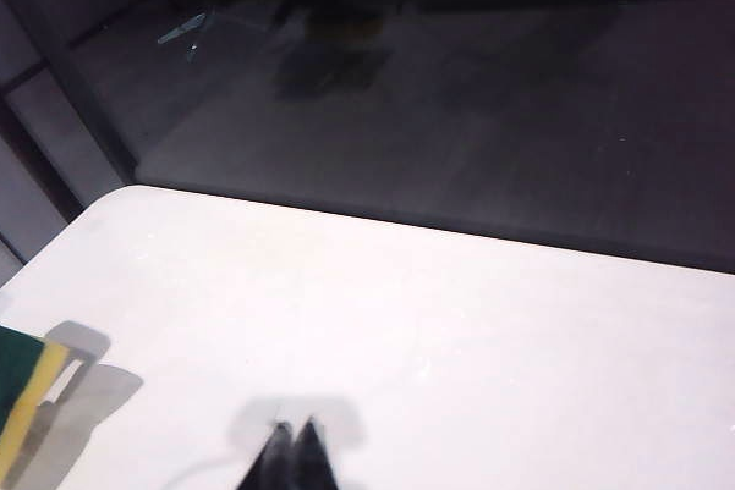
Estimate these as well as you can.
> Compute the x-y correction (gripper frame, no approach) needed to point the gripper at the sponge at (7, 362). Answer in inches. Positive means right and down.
[-9.6, 8.8]
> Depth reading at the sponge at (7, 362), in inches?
15.8
